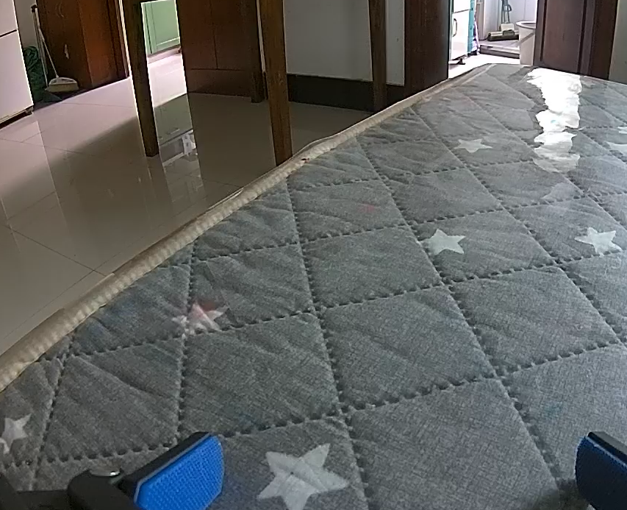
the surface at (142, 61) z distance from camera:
218.7 cm
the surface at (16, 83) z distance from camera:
341.3 cm
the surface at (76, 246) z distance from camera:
174.6 cm
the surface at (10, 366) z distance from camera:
21.6 cm
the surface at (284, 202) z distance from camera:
32.1 cm
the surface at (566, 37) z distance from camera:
221.6 cm
